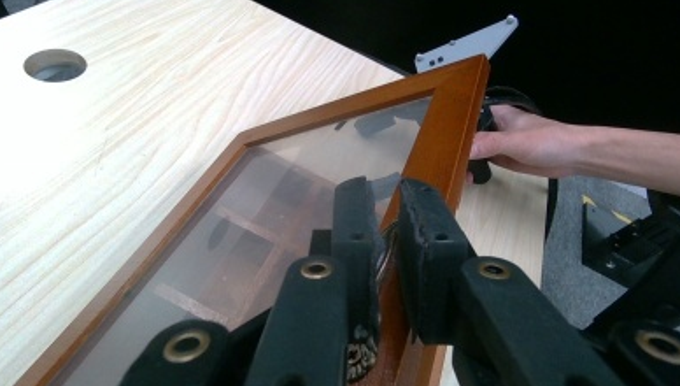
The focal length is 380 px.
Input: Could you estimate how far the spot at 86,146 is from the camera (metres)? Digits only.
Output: 0.332
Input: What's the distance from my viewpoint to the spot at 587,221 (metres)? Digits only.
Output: 1.478
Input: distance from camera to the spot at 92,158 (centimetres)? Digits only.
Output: 32.6
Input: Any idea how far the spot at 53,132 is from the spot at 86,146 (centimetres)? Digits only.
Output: 3.1
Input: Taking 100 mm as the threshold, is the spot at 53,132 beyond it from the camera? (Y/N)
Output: Y
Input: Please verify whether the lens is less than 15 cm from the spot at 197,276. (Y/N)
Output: N
